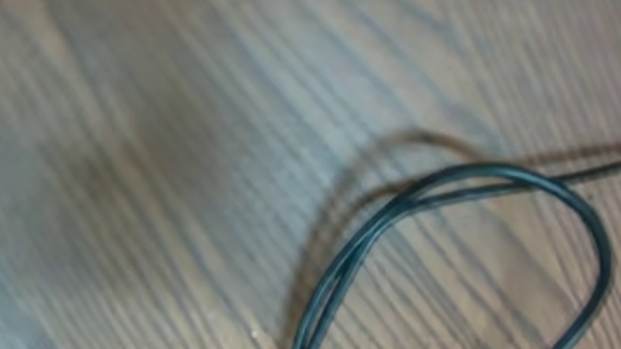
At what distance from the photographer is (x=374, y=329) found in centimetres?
23.7

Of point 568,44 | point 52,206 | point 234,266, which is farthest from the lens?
point 568,44

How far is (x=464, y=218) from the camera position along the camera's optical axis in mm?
240

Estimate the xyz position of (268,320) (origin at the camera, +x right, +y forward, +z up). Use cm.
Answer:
(-1.7, 22.4, -5.9)

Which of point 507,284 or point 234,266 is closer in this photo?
point 234,266

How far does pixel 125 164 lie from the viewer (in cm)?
20.0

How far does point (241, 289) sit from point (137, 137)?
0.236ft

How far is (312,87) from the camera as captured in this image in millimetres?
215

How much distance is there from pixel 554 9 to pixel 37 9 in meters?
0.19

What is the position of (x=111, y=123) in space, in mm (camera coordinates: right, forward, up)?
(-72, 197, 19)

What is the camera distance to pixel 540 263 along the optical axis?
9.96 inches

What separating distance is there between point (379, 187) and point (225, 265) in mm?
68

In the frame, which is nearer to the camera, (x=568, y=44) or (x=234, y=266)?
(x=234, y=266)

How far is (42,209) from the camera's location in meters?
0.19

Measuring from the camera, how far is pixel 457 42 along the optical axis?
0.747 feet

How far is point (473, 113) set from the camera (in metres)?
0.23

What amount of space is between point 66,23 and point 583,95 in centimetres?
20.2

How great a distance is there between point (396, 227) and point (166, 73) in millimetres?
109

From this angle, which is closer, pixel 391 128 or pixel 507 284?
pixel 391 128

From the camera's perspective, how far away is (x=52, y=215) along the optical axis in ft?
0.64

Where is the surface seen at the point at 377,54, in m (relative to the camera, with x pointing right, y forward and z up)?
(0.024, 0.220, 0.045)

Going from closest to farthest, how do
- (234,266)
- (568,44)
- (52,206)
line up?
1. (52,206)
2. (234,266)
3. (568,44)

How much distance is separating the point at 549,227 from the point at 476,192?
0.123 ft
